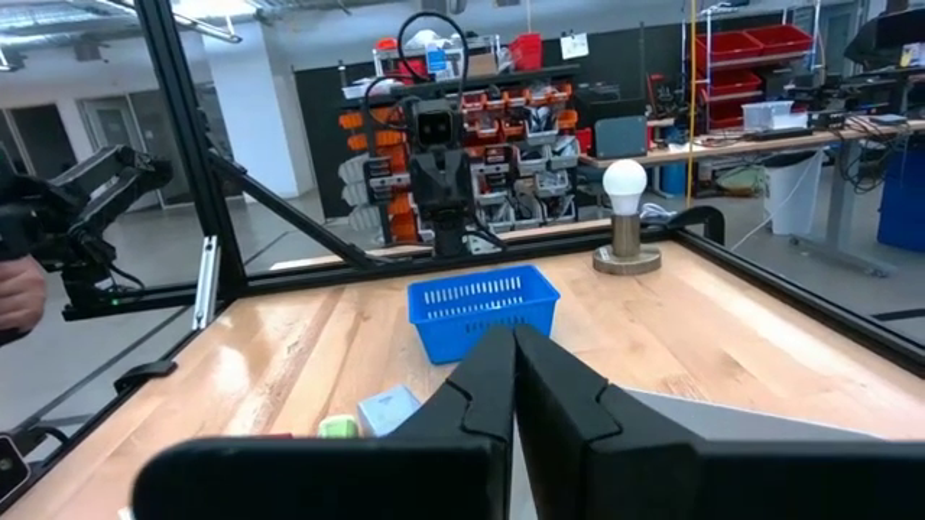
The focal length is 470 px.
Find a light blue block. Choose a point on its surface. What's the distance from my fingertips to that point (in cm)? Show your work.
Where the fingertips would meet: at (510, 342), depth ≈ 10.9 cm
Light blue block: at (393, 405), depth ≈ 37.4 cm
Forward = object depth - fingertip depth = 37.4 - 10.9 = 26.5 cm
Right of the fingertips ≈ -6.7 cm
Down from the fingertips ≈ 9.5 cm
Distance = √(forward² + right² + down²) = √(26.5² + (-6.7)² + 9.5²) = 28.9 cm
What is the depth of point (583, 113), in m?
2.286
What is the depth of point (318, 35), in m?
4.511
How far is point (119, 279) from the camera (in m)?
0.795
